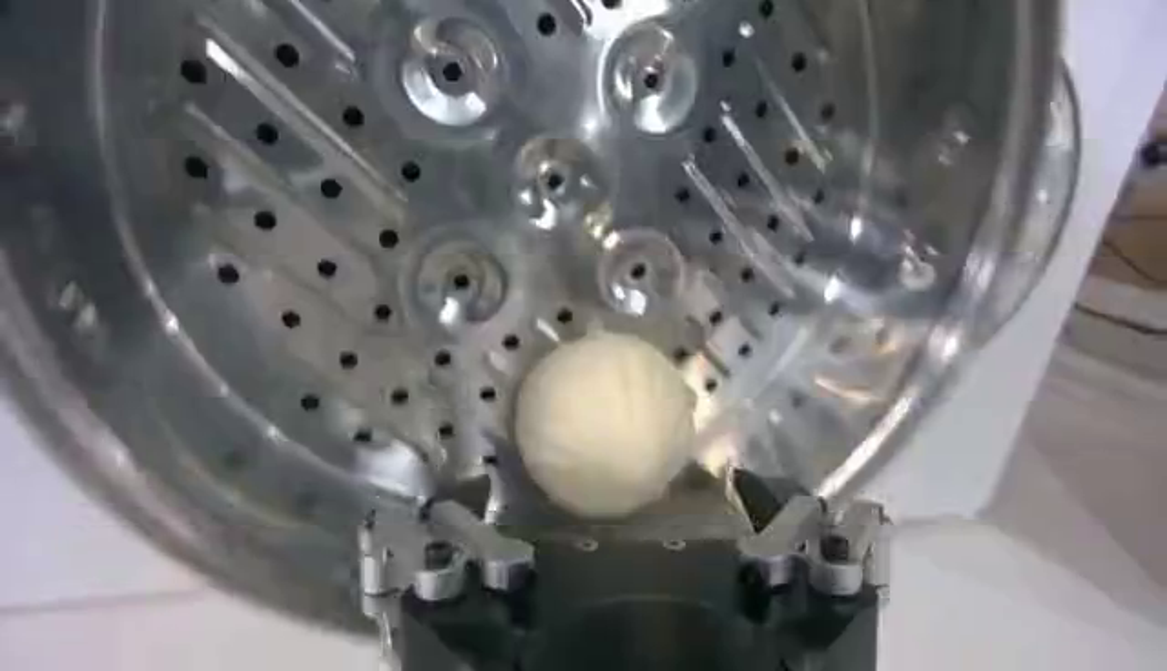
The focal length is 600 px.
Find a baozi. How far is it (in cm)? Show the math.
Position in the image: (604, 423)
Opposite edges: (605, 330), (605, 516)
Apparent size = 516 - 330 = 186 px
Real size: about 7.1 cm
Depth = focal length * real size / apparent size = 600 * 7.1 / 186 = 22.9 cm
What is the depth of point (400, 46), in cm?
18.8
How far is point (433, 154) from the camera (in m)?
0.20
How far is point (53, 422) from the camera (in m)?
0.14
